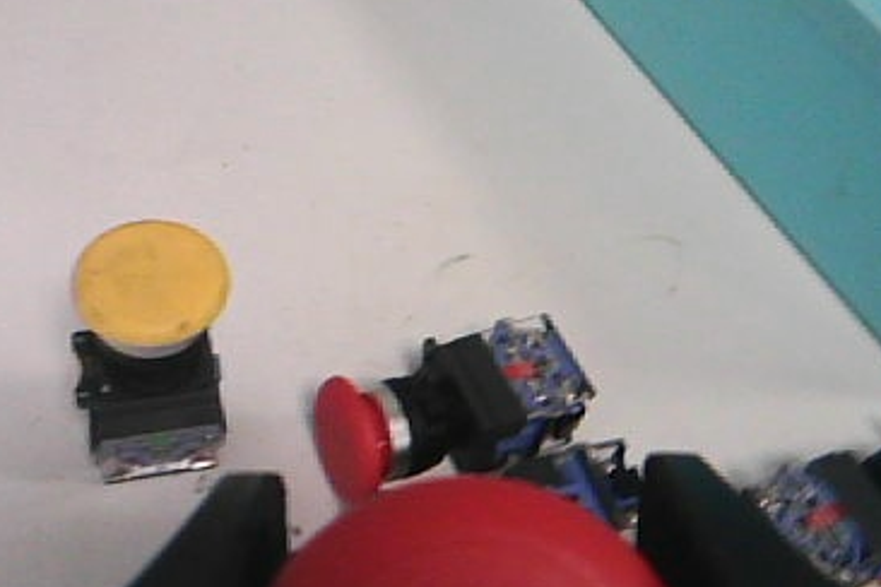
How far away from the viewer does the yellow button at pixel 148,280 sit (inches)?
11.1 in
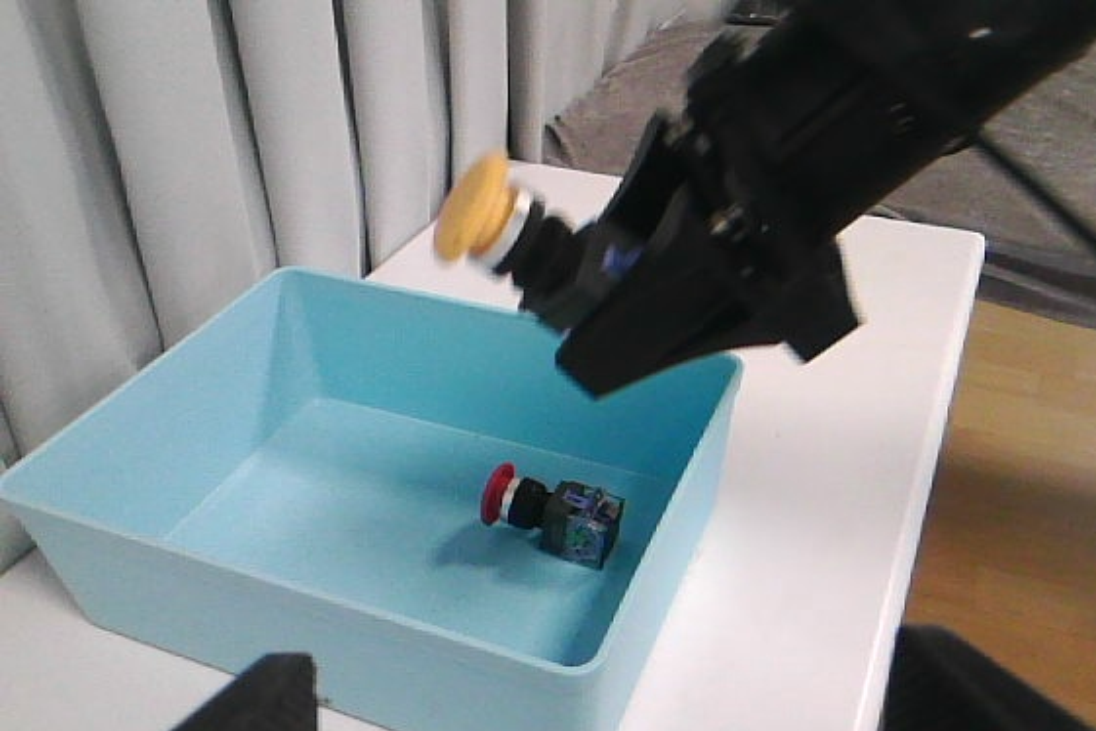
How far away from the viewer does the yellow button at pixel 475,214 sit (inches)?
11.9 in
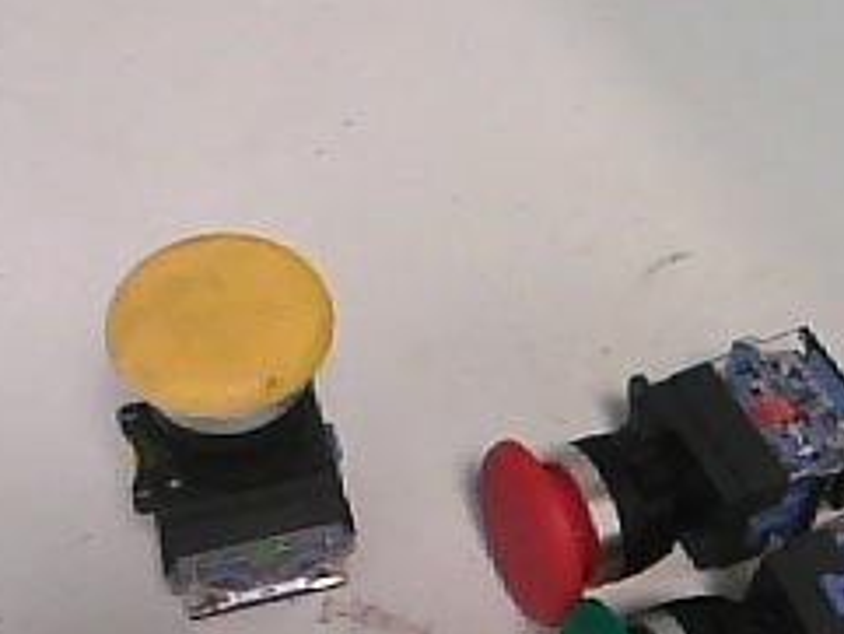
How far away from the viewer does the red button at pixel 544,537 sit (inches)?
12.3 in
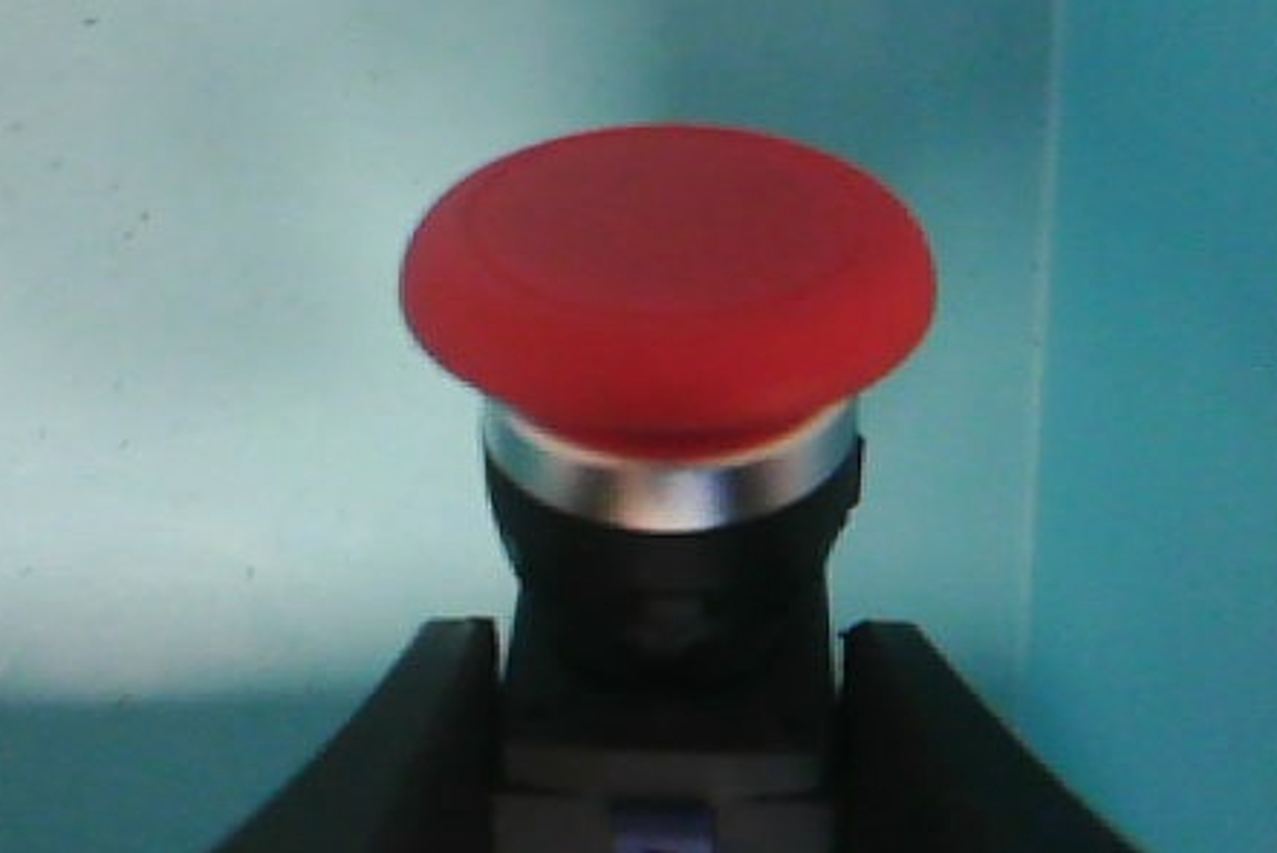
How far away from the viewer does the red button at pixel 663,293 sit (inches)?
4.1 in
